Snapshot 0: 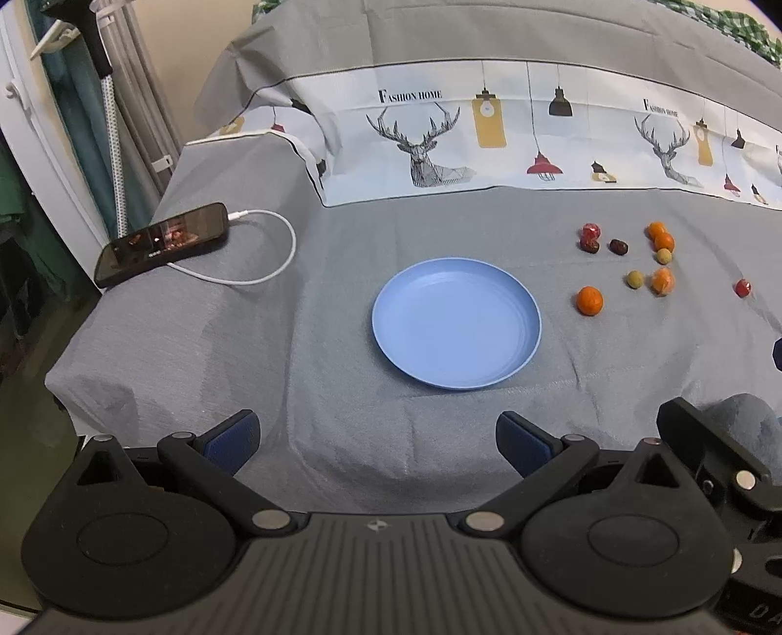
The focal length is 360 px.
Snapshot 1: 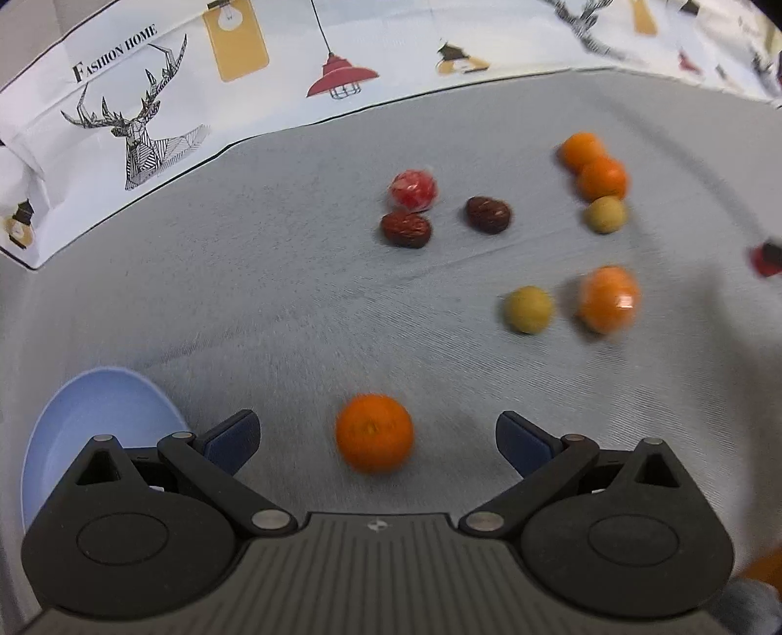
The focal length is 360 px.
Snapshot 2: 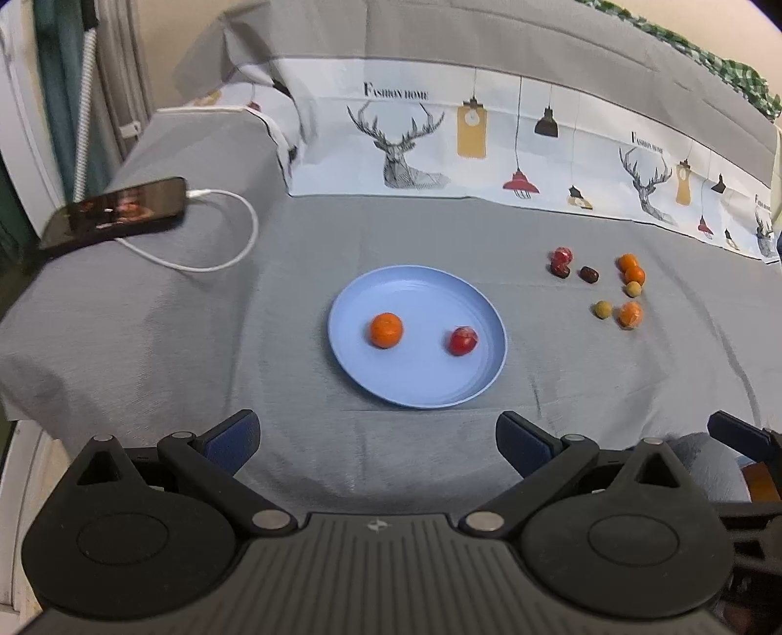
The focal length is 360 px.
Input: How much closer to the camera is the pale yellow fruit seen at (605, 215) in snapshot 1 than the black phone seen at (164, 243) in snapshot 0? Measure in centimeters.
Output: 12.6
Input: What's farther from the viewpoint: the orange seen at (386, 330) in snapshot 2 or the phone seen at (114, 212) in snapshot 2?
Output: orange
